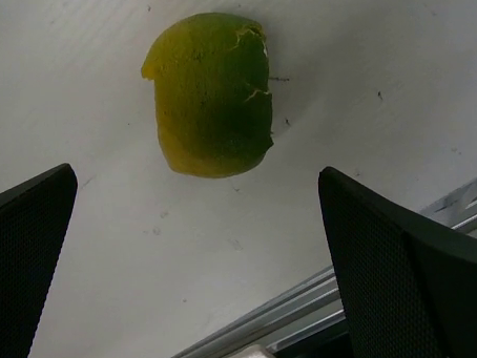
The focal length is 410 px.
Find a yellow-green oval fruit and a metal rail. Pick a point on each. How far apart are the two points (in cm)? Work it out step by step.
Yellow-green oval fruit: pixel (211, 95), depth ~ 15.7 cm
Metal rail: pixel (310, 301), depth ~ 30.2 cm
Offset in the image plane ~ 15.8 cm
Depth offset = 30.2 - 15.7 = 14.5 cm
Distance = sqrt(offset in the image plane**2 + depth offset**2) = sqrt(15.8**2 + 14.5**2) = 21.4 cm
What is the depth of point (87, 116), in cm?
23.1
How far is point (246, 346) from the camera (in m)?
0.327
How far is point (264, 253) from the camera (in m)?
0.275
